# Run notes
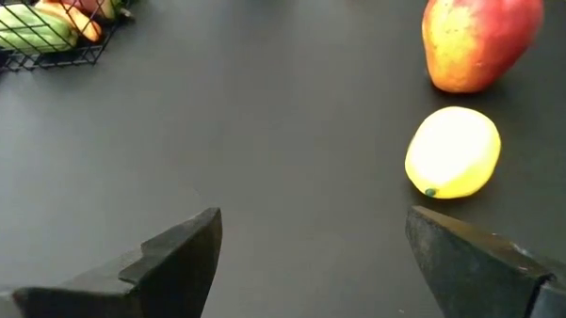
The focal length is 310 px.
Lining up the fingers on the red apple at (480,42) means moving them 0.124 metres right and 0.068 metres up.
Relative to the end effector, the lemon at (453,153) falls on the right.
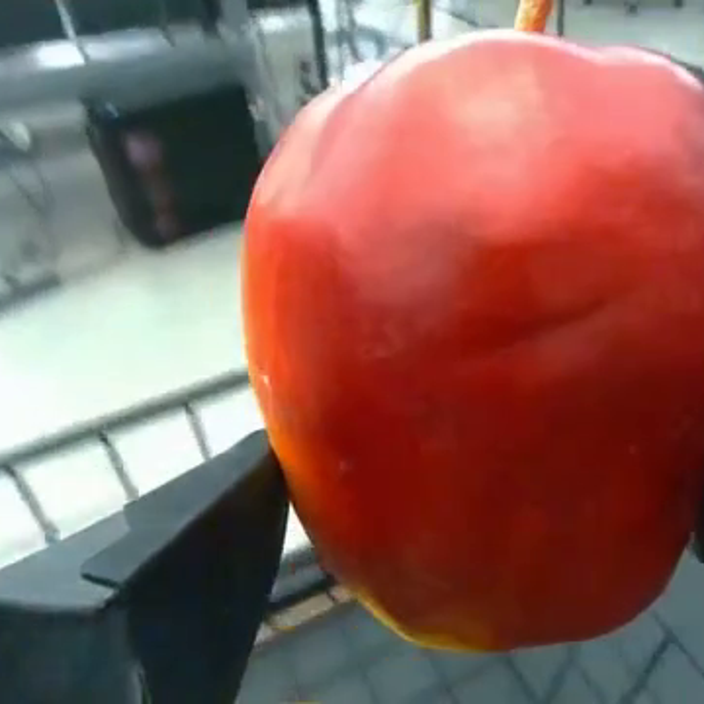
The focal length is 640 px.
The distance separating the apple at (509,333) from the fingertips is 0.049 metres.
